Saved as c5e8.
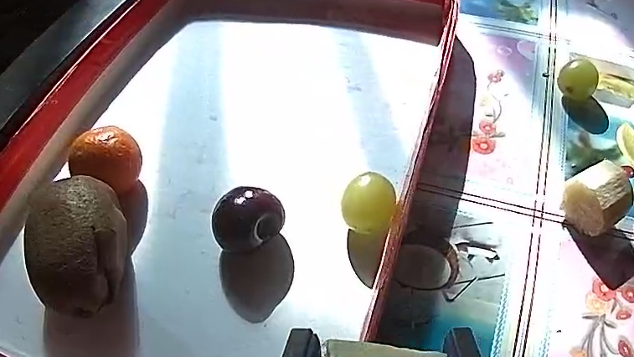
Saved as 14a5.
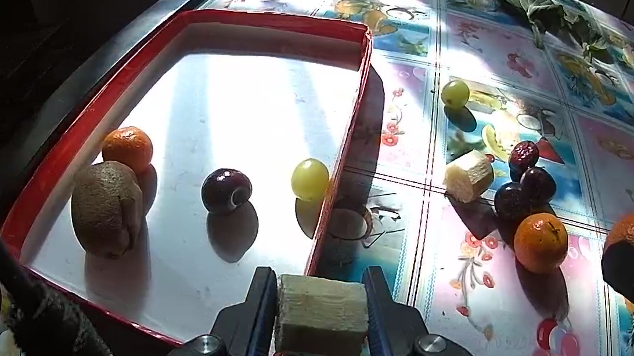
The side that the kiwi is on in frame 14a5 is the left.
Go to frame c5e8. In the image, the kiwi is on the left.
